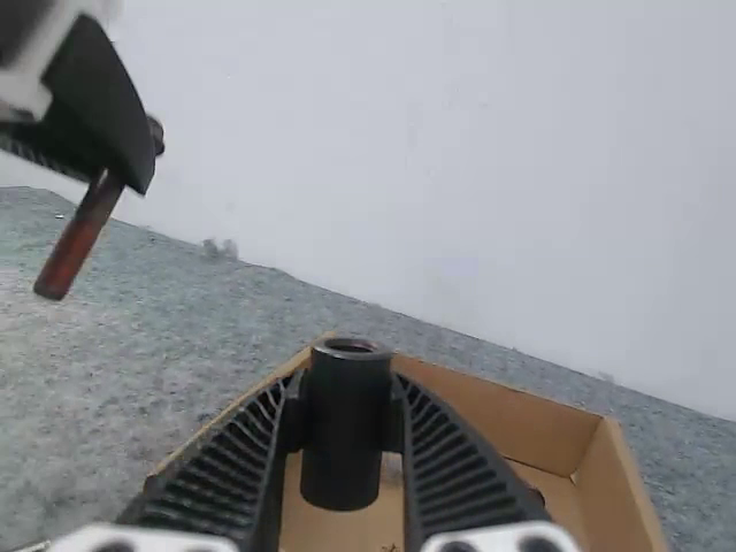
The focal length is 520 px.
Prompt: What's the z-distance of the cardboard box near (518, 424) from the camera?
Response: Approx. 27.6 centimeters

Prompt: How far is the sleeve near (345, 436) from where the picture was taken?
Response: Approx. 11.5 centimeters

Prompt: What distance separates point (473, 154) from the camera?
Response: Approx. 40.9 centimeters

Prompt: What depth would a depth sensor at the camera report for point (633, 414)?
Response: Approx. 35.9 centimeters

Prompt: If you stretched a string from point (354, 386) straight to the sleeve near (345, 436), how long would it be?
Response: Approx. 1.2 centimeters

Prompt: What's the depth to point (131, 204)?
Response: Approx. 57.0 centimeters

